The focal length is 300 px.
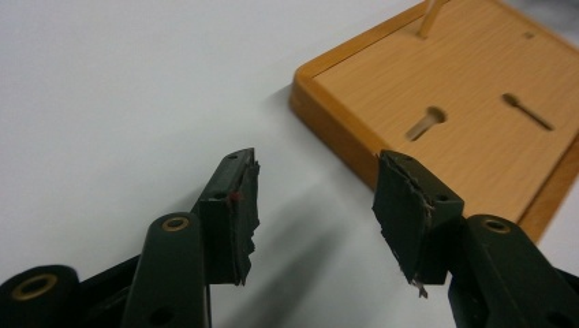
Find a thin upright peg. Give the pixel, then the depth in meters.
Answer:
(430, 15), 0.158 meters

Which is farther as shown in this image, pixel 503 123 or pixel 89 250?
pixel 503 123

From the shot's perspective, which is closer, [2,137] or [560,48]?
[2,137]

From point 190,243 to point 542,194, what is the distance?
141 mm

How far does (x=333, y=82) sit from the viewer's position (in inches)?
5.43

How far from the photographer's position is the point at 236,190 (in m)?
0.074

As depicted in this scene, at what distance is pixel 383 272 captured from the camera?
0.389 feet

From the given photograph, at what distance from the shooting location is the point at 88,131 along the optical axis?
0.432ft

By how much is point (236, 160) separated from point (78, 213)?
7.4 cm

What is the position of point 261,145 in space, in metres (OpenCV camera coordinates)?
(-0.013, -0.009, 0.141)

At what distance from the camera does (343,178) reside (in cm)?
13.8

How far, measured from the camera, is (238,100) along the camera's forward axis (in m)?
0.152

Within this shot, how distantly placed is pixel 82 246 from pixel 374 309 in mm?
111

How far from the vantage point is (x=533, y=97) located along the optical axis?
0.502 feet

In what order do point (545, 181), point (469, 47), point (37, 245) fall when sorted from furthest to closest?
point (469, 47) → point (545, 181) → point (37, 245)

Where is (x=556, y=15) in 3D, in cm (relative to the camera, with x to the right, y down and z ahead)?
(21.9, -12.2, 24.2)

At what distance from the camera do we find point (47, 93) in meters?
0.139

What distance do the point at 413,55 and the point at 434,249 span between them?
0.121 metres
